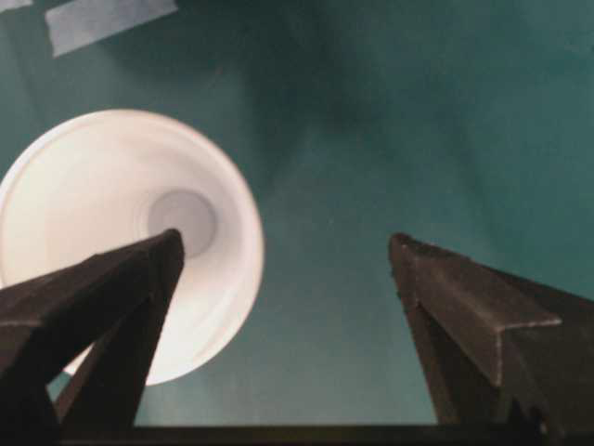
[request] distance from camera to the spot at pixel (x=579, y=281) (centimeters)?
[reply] approximately 24.8 centimeters
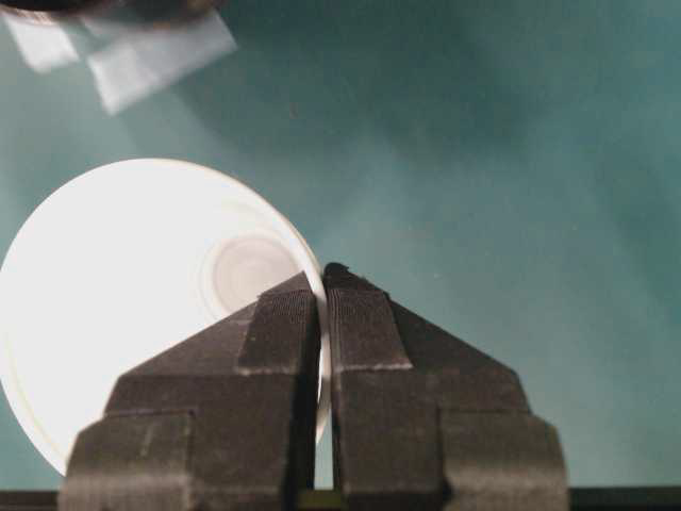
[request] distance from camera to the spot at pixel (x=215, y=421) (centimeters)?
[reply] approximately 8.0 centimeters
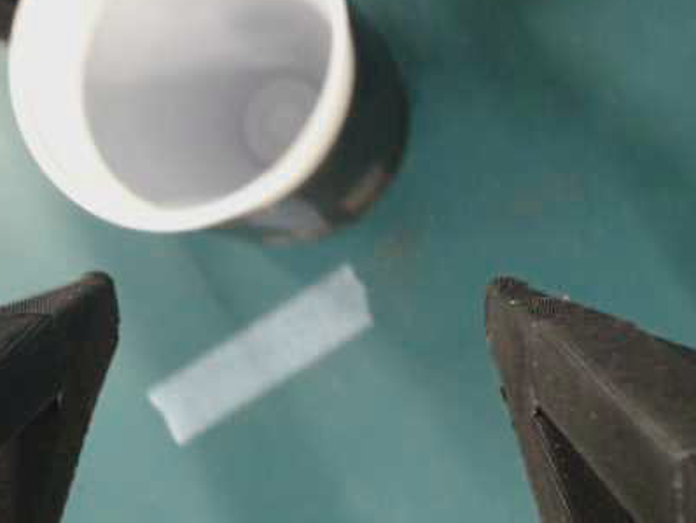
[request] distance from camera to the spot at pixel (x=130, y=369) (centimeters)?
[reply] approximately 33.2 centimeters
